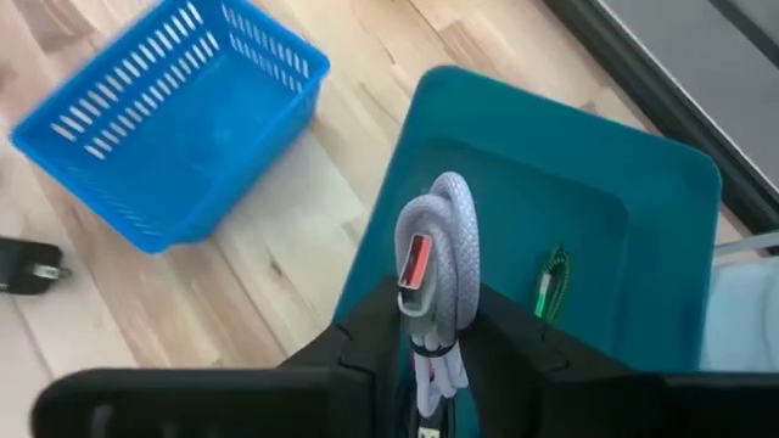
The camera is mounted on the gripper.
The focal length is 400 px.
how far ahead along the gripper direction is the blue basket at pixel (158, 134)
(in centimeters) Tell me briefly.
19.0 centimeters along the approach axis.
If I wanted my jaws lined up with the blue basket at pixel (158, 134), how far would I slide sideways in centimeters? Answer in a sentence.
I'd say 17.7 centimeters left.
Quick one: lateral offset from the jaws to the teal bin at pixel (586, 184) in centimeters? Tell me briefly.
Should be 13.5 centimeters right.
For the gripper to line up with the blue basket at pixel (158, 134), what vertical move in the end effector's frame is needed in centimeters? Tell me briefly.
Target offset 1.5 centimeters up.
